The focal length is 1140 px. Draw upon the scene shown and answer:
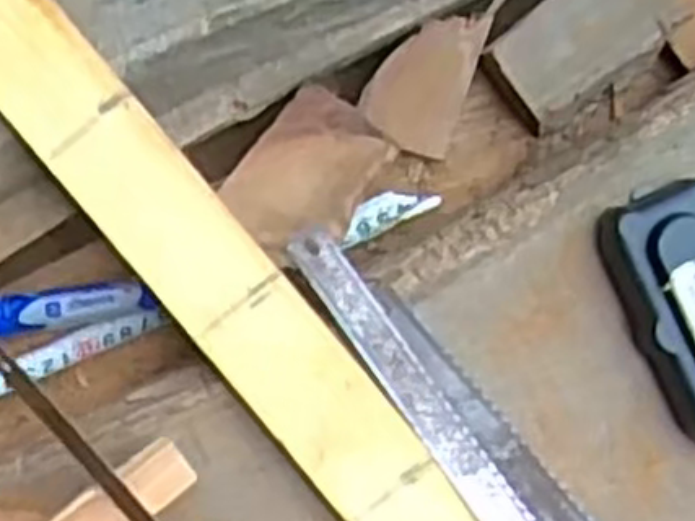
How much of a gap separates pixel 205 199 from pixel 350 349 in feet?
0.285

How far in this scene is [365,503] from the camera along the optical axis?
18.50 inches

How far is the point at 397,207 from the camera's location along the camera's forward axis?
1.712 feet

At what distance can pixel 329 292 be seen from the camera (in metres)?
0.478

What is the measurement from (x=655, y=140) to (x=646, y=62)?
0.153 ft

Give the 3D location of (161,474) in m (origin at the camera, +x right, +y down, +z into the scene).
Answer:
(-0.073, 0.085, 0.441)

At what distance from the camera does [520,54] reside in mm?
501

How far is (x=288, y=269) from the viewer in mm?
478

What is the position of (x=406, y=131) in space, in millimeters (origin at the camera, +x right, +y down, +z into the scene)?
(25, -56, 517)

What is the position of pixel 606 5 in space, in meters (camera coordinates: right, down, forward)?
(0.108, -0.106, 0.502)

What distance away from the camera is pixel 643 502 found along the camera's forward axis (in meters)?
0.482

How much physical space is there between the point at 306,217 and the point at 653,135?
14.7 cm

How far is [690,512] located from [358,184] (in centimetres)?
19.9

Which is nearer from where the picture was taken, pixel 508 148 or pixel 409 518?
pixel 409 518

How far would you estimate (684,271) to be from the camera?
45.5cm

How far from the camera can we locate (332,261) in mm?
483

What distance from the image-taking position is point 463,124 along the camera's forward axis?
20.73 inches

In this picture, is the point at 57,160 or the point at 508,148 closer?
the point at 57,160

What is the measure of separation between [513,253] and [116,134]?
17.2 centimetres

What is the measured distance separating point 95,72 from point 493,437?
22.5 cm
